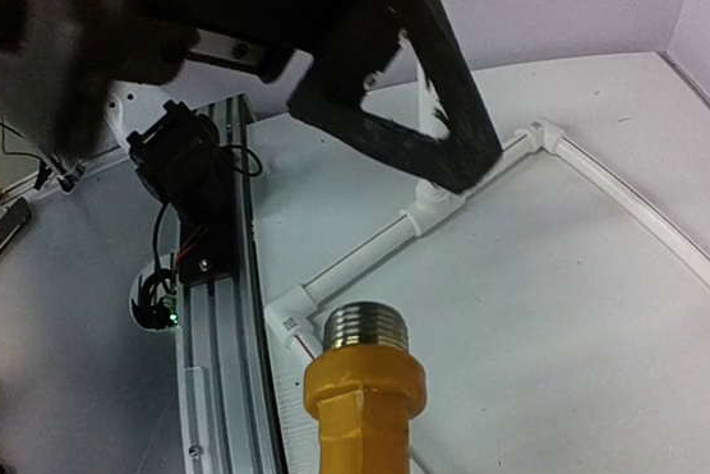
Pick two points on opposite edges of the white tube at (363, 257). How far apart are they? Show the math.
Real size ≈ 12.4 cm
Opposite edges: (310, 295), (410, 224)
Size in the image = √((410 − 310)² + (295 − 224)²) = 123 px
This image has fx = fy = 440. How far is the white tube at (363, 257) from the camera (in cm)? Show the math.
Depth = focal length × real size ÷ size in the image = 440 × 12.4 ÷ 123 = 44.4 cm
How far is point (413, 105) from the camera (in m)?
0.562
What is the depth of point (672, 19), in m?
0.538
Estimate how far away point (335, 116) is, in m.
0.132
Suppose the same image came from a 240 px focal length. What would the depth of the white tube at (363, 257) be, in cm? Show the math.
Depth = focal length × real size ÷ size in the image = 240 × 12.4 ÷ 123 = 24.2 cm
